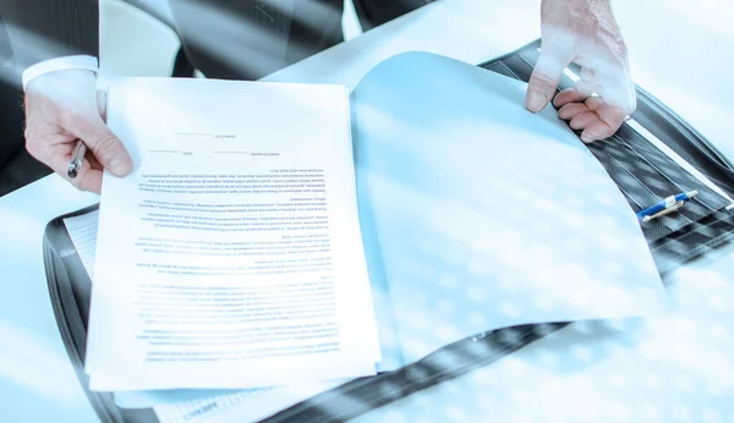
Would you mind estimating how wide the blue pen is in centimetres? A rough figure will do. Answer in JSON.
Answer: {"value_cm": 1}
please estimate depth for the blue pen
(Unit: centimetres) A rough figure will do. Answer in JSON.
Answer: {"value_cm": 78}
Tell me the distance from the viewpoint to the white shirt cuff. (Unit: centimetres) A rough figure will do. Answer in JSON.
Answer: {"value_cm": 80}
